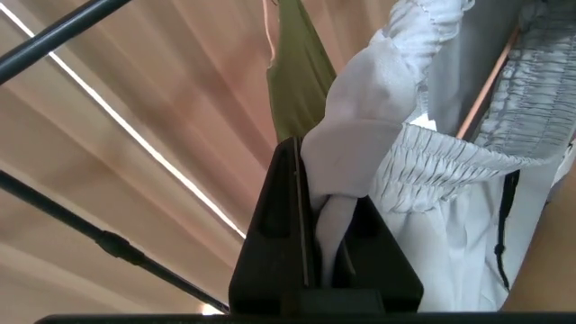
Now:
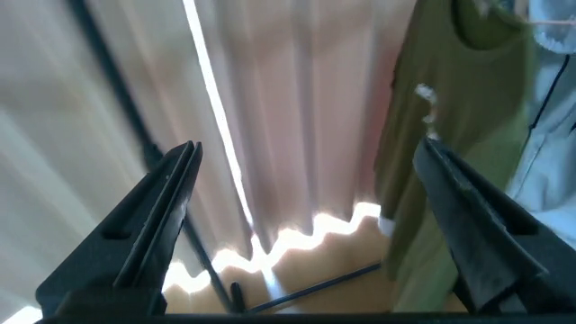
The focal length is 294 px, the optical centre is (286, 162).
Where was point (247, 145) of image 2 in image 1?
[213, 179]
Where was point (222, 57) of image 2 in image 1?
[155, 126]
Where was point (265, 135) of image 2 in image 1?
[223, 166]
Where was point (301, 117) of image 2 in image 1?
[246, 140]
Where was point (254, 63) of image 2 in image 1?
[183, 119]
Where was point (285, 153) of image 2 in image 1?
[249, 172]
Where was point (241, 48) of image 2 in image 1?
[166, 113]
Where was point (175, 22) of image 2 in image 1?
[106, 120]
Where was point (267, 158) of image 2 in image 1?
[236, 182]
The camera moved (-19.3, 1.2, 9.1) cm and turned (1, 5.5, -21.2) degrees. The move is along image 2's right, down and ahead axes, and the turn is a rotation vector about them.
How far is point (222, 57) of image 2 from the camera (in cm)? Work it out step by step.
In image 1: (155, 126)
Lens distortion: small
Corrected for the turn = (155, 126) rotated by (-1, -5.5, 21.2) degrees = (143, 77)
Parallax in x = 143 - 222 = -79 px
Pixels from centre = 143 - 286 = -143 px
Depth = (focal length * move right - pixels from centre * move ahead) / parallax = (294 * (-19.3) - (-143) * 9.1) / (-79) = (-5674.2 - (-1301.3)) / (-79) = -4372.9 / (-79) = 55.4 cm
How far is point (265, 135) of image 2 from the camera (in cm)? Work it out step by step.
In image 1: (223, 166)
Lens distortion: small
Corrected for the turn = (223, 166) rotated by (-1, -5.5, 21.2) degrees = (195, 142)
Parallax in x = 195 - 265 = -70 px
Pixels from centre = 195 - 286 = -91 px
Depth = (focal length * move right - pixels from centre * move ahead) / parallax = (294 * (-19.3) - (-91) * 9.1) / (-70) = (-5674.2 - (-828.1)) / (-70) = -4846.1 / (-70) = 69.2 cm
